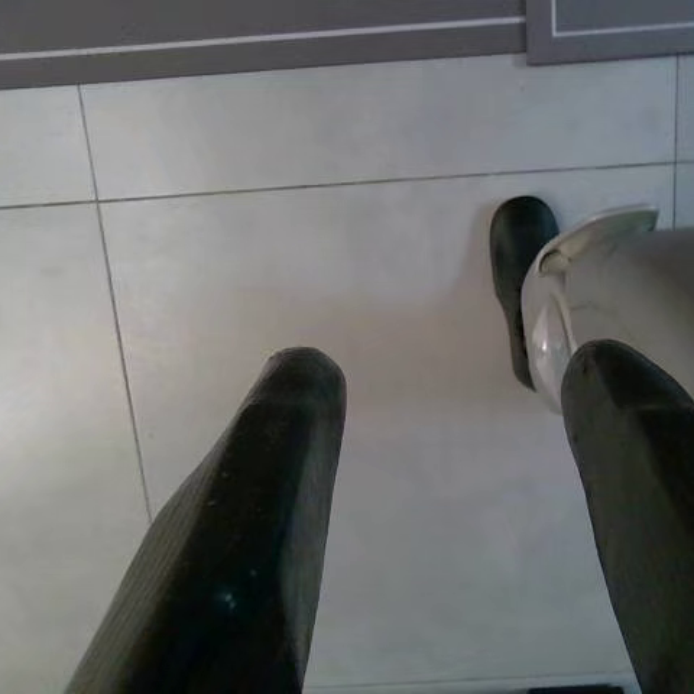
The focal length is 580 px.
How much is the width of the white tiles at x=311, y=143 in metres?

~0.104 m

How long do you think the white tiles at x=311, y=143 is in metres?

~0.568 m

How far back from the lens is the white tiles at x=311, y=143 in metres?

~0.562 m

